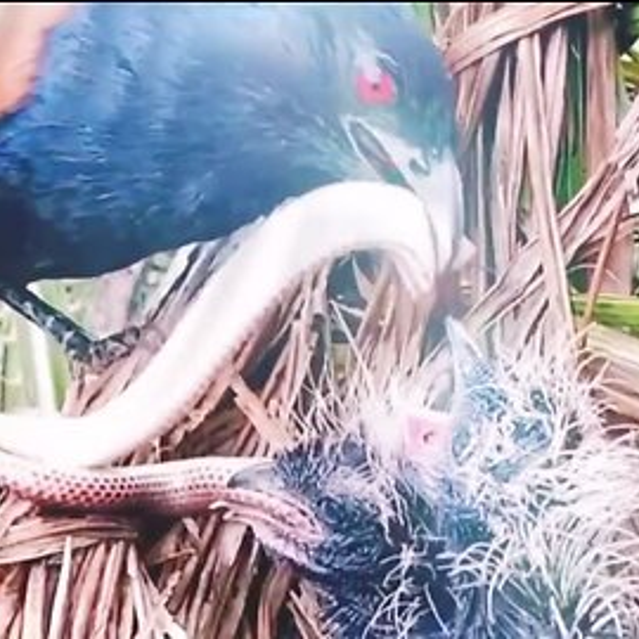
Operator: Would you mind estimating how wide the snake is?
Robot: 1.7 cm.
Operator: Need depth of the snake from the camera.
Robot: 59.3 cm.
